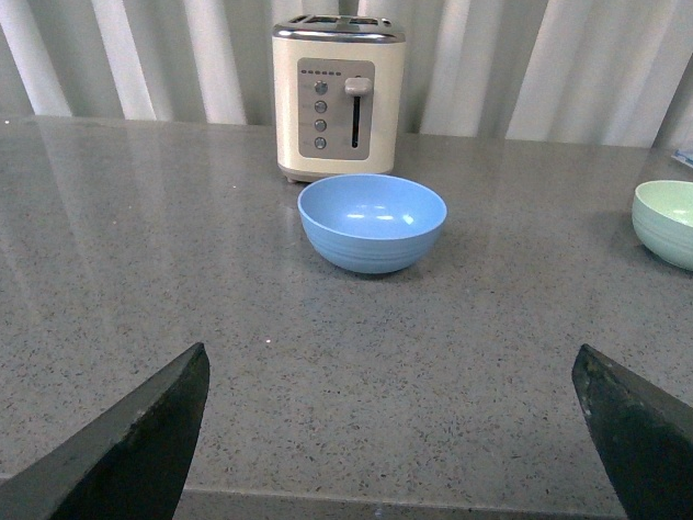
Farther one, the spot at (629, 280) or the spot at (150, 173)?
spot at (150, 173)
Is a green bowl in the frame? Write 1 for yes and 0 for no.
1
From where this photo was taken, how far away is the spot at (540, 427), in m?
0.259
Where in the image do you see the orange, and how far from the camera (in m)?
Not in the image.
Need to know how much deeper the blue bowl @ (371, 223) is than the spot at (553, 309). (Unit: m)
0.088
